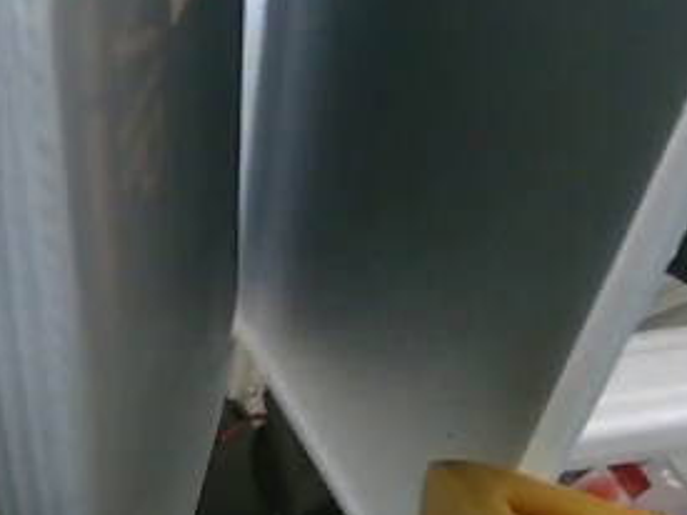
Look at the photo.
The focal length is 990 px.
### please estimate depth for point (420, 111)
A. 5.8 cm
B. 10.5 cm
B. 10.5 cm

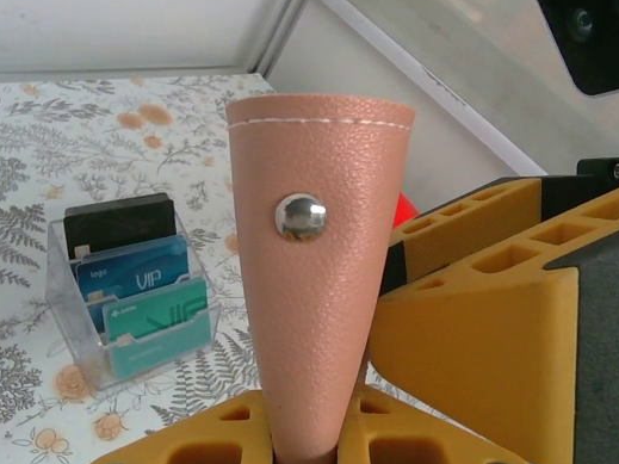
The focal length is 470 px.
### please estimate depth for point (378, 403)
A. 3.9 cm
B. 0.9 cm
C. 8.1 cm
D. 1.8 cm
C. 8.1 cm

